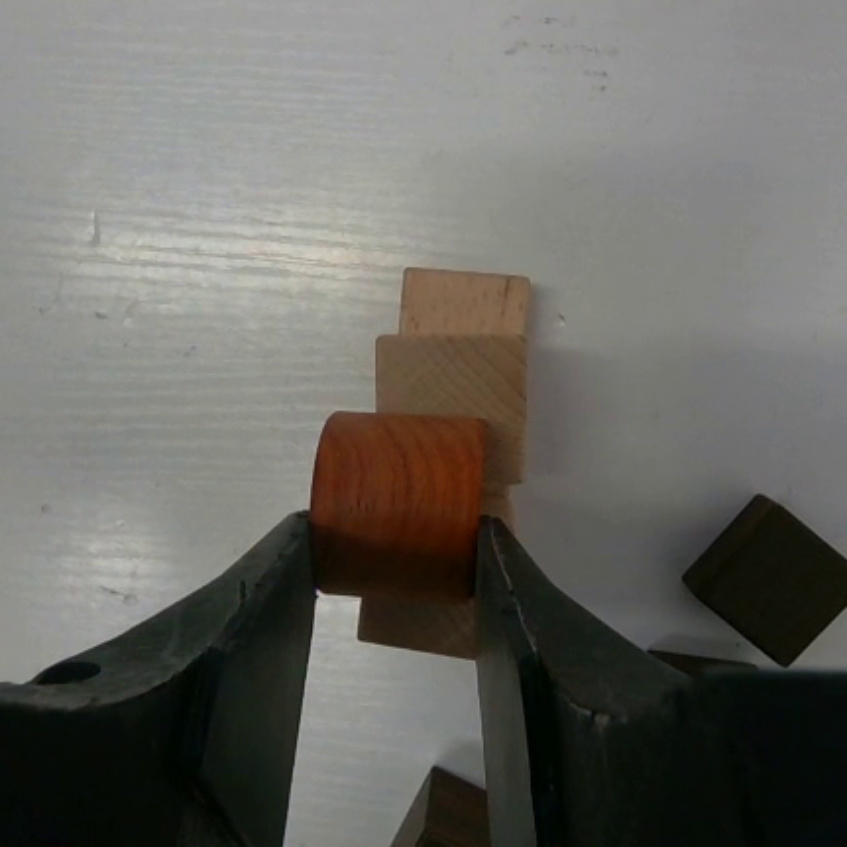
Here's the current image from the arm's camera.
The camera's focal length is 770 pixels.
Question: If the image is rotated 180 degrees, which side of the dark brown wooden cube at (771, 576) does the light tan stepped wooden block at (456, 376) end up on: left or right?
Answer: right

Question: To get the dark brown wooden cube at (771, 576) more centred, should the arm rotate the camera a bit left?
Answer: no

